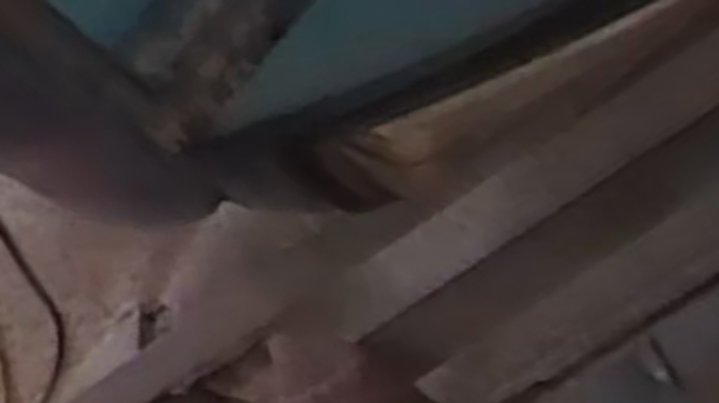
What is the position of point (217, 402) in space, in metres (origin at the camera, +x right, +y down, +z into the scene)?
(-0.087, 0.123, 0.781)

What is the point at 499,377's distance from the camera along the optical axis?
132.6 centimetres

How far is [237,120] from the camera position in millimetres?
468

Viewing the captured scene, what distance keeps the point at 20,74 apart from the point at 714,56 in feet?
2.41

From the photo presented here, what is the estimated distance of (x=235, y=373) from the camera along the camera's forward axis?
0.79 meters

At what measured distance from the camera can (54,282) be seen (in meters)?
1.48

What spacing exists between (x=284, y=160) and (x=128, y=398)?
0.30 metres

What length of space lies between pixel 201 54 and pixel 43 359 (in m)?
1.11

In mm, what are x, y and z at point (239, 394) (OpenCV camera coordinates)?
(-73, 118, 777)

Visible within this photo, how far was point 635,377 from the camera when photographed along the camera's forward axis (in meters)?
0.81

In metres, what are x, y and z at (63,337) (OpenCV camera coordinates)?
(-0.346, 0.159, 1.480)

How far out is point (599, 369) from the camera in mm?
818

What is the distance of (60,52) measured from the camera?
1.119 ft

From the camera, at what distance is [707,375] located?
78.8 centimetres

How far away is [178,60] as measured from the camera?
437mm
